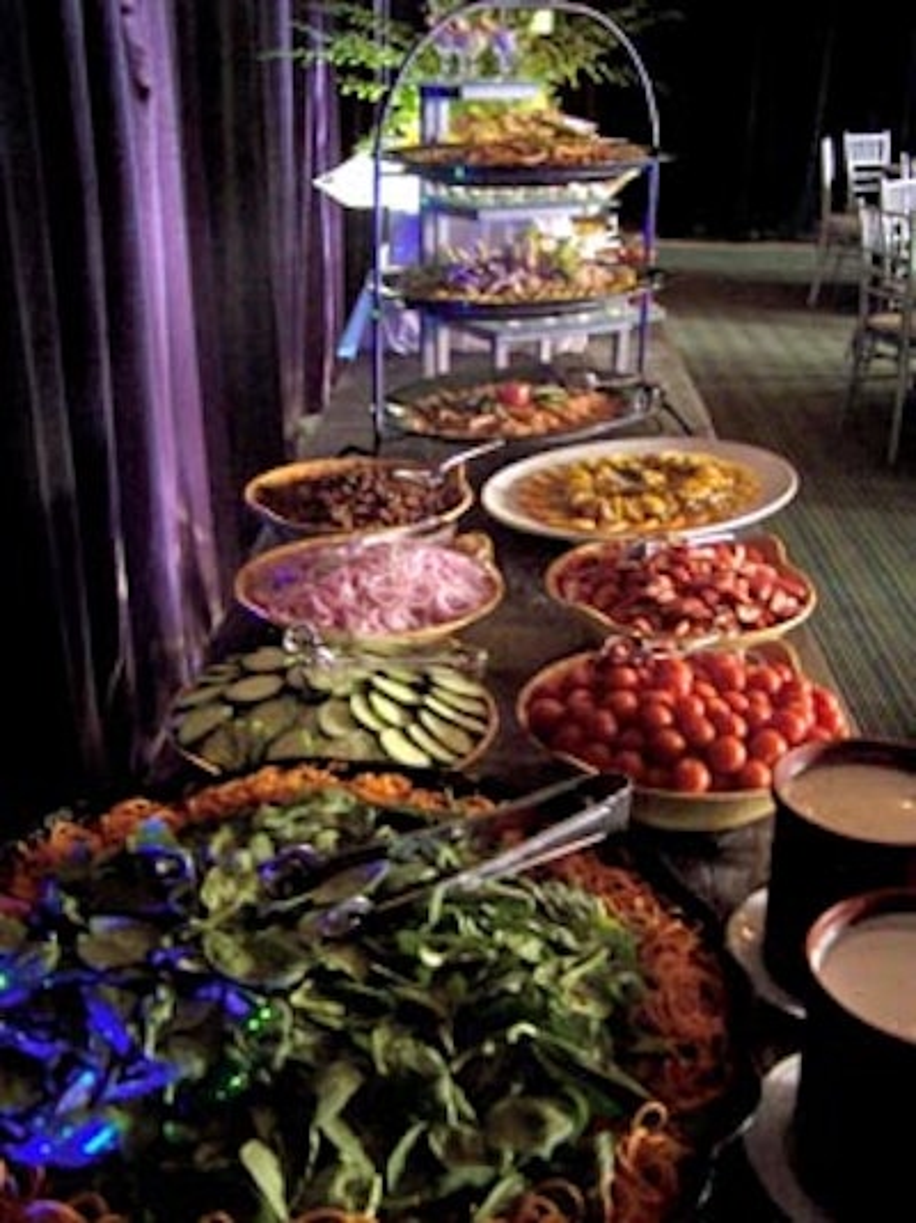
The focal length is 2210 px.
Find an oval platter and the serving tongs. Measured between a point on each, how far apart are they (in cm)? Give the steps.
Oval platter: pixel (630, 452), depth ≈ 282.5 cm
Serving tongs: pixel (449, 853), depth ≈ 163.0 cm
Offset across the image ≈ 44.5 cm
Depth offset = 282.5 - 163.0 = 119.5 cm
Total distance = √(offset across the image² + depth offset²) = √(44.5² + 119.5²) = 127.5 cm
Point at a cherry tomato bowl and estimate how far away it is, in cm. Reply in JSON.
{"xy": [681, 724], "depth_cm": 189.6}
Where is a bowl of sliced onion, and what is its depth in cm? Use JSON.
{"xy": [376, 587], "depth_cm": 219.3}
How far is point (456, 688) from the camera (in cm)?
201.7
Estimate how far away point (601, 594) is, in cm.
226.7
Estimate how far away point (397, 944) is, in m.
1.552
